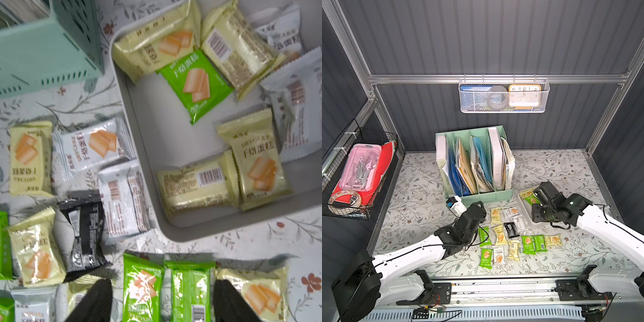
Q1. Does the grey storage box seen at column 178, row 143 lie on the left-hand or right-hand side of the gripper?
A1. right

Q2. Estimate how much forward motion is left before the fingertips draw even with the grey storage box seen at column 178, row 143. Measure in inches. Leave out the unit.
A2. 6

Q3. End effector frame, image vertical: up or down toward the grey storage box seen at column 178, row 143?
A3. up

